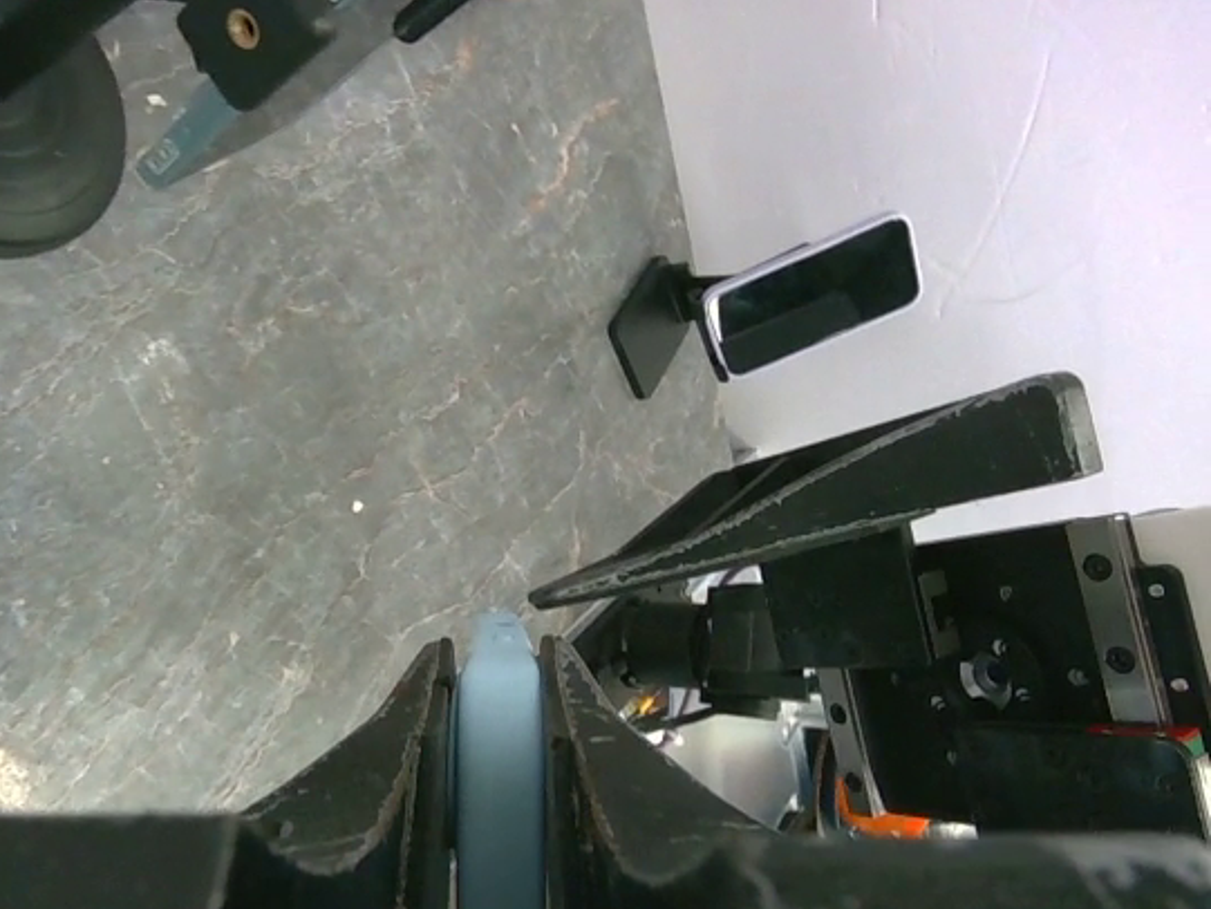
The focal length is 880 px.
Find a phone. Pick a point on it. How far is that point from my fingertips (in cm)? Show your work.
Where the fingertips would meet: pixel (497, 648), depth ≈ 14.9 cm
Phone: pixel (820, 289), depth ≈ 62.0 cm
Forward = object depth - fingertip depth = 62.0 - 14.9 = 47.1 cm
Right of the fingertips ≈ 22.4 cm
Down from the fingertips ≈ -19.5 cm
Straight-line distance = √(forward² + right² + down²) = √(47.1² + 22.4² + (-19.5)²) = 55.7 cm
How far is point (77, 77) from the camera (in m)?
0.322
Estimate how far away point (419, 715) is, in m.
0.102
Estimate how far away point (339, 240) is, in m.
0.448
